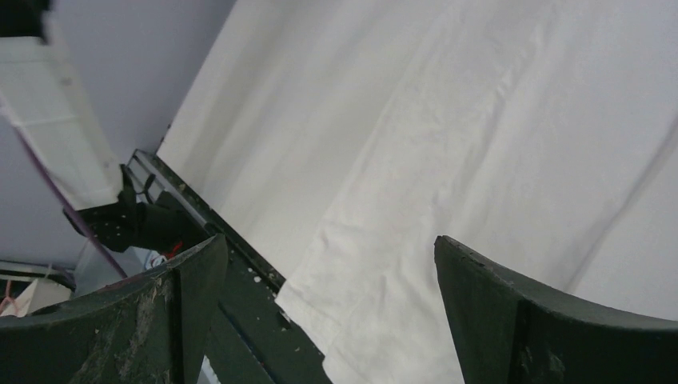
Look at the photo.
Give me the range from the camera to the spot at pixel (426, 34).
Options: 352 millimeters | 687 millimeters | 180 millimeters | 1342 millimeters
352 millimeters
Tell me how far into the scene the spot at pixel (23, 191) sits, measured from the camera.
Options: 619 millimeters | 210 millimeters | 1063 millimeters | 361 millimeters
619 millimeters
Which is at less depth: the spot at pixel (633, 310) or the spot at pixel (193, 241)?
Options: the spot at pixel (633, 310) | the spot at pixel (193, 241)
the spot at pixel (633, 310)
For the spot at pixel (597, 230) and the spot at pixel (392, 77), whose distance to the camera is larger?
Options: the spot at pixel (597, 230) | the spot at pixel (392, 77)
the spot at pixel (392, 77)
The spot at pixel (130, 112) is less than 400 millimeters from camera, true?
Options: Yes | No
No
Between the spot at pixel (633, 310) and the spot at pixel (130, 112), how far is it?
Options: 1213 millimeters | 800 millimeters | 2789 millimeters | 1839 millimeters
800 millimeters
